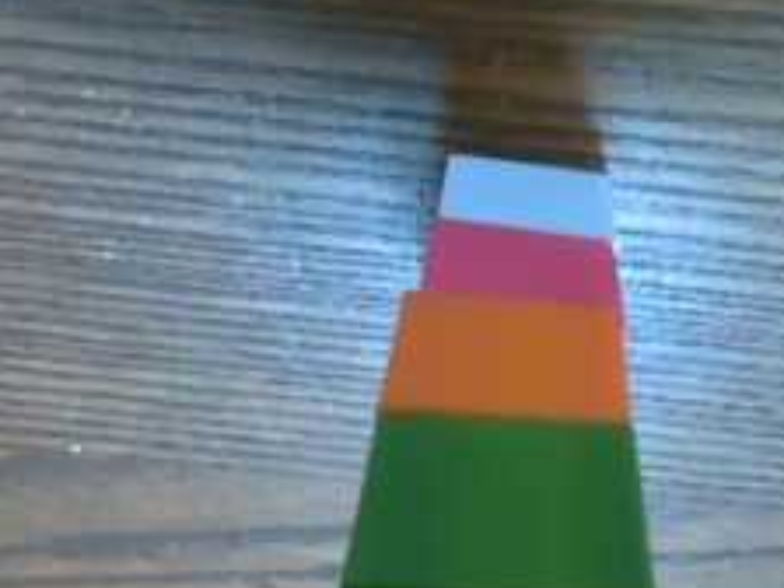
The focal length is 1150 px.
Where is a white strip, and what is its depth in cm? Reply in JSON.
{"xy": [530, 197], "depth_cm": 17.0}
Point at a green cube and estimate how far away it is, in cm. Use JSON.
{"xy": [498, 516], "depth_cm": 10.0}
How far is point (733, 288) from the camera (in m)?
0.19
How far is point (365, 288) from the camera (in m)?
0.19
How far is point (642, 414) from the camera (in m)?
0.20
